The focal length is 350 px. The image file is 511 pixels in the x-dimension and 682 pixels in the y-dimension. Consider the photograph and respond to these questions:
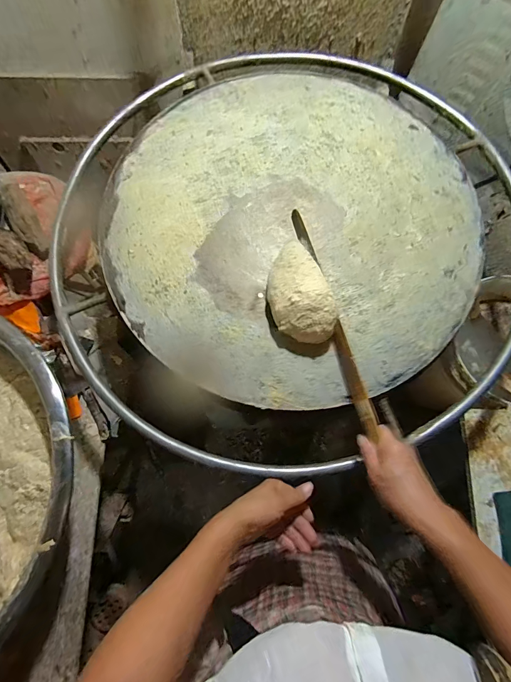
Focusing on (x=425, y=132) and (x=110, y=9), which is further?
(x=110, y=9)

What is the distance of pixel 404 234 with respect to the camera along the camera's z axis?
0.589 m

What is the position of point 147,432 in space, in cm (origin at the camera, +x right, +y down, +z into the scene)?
(-16.3, 13.8, 53.1)

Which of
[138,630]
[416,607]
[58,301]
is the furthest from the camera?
[416,607]

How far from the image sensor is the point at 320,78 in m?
0.681

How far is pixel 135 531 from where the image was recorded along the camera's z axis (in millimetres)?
1218

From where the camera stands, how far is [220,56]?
2.748 ft

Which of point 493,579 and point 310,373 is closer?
point 493,579

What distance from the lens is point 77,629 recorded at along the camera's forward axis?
60.6cm

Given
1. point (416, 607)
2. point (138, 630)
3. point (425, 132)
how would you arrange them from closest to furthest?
point (138, 630) < point (425, 132) < point (416, 607)

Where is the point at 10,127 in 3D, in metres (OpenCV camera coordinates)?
(-0.689, -0.600, 0.991)

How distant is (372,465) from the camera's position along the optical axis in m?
0.448

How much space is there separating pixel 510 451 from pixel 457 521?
1.211ft

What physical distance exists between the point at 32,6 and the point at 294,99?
2.012ft

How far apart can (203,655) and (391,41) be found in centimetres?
113.9

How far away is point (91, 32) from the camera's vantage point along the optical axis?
0.792 metres

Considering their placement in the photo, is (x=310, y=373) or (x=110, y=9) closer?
(x=310, y=373)

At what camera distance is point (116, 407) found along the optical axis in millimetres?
539

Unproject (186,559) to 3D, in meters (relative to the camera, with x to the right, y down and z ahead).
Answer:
(-0.077, 0.243, 0.392)

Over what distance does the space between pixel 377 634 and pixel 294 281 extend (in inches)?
15.37

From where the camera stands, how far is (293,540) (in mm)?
493

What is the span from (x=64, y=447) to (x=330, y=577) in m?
0.465

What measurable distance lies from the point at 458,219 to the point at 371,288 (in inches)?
7.89
